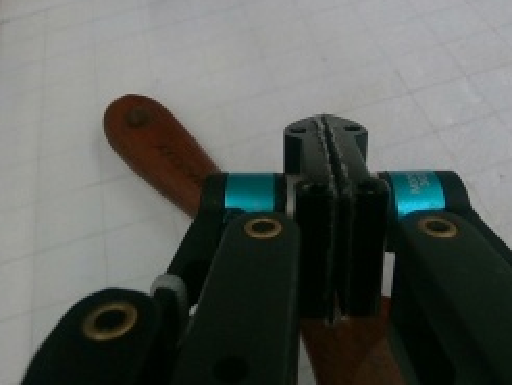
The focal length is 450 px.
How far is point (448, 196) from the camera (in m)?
0.079
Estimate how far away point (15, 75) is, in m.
0.205
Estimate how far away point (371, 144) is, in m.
0.160
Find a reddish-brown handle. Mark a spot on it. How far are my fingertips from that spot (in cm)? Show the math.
Where the fingertips would meet: pixel (310, 165), depth ≈ 11.2 cm
Reddish-brown handle: pixel (152, 144), depth ≈ 15.3 cm
Ahead = object depth − fingertip depth = 15.3 − 11.2 = 4.1 cm
Right of the fingertips ≈ -5.0 cm
Down from the fingertips ≈ -0.5 cm
Distance = √(ahead² + right² + down²) = √(4.1² + (-5.0)² + (-0.5)²) = 6.5 cm
